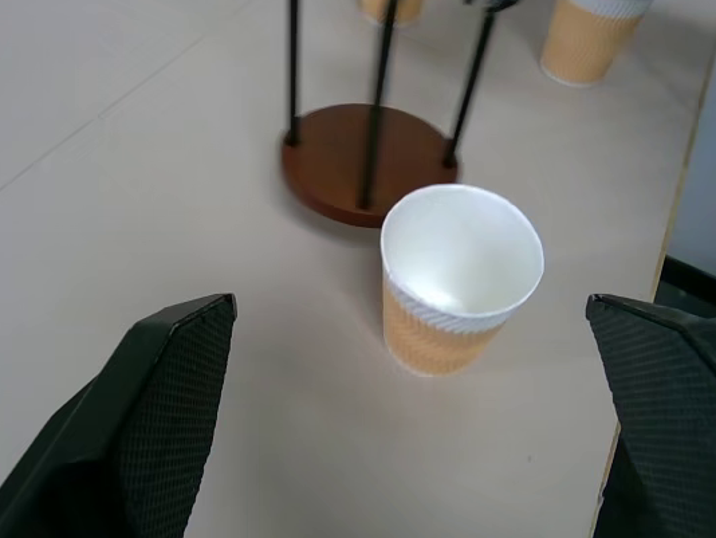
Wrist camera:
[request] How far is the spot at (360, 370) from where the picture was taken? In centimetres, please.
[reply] Roughly 28.5 centimetres
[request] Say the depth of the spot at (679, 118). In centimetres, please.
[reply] Roughly 41.4 centimetres
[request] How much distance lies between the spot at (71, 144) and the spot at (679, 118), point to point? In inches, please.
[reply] Roughly 18.0 inches
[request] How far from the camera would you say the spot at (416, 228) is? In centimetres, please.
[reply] Roughly 25.9 centimetres
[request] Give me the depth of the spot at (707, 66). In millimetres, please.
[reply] Roughly 452 millimetres
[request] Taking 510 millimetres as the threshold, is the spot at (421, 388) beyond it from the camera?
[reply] No
